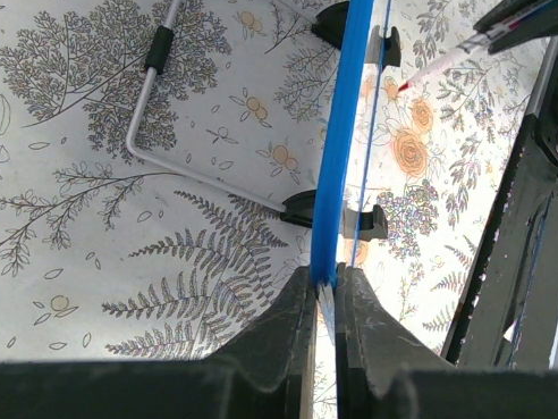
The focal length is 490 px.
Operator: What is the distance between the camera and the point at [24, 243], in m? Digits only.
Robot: 0.239
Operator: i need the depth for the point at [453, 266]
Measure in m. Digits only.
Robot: 0.396
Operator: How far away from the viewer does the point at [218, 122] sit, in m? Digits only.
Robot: 0.306
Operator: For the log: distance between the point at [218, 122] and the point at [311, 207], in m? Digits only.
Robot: 0.077
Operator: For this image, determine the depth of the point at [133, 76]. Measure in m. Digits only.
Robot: 0.284
